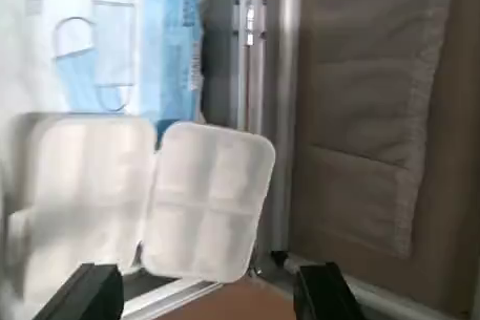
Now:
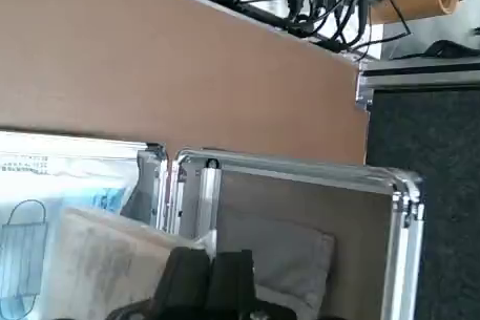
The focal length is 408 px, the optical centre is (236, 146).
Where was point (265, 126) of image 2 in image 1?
out of view
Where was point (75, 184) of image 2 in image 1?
out of view
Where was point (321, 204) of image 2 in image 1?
out of view
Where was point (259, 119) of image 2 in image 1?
out of view
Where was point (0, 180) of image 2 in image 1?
out of view
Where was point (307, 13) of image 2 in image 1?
out of view
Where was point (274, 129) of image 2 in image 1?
out of view
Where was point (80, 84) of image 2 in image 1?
out of view
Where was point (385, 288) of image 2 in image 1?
out of view
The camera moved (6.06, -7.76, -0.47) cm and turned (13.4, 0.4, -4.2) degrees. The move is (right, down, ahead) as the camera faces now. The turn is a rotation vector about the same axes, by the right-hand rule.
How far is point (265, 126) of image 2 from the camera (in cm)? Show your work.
Match in image 1: out of view, so can't triangulate
Depth by eye: about 53.0 cm
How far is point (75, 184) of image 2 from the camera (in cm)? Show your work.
Match in image 1: out of view, so can't triangulate
Depth by eye: about 26.1 cm
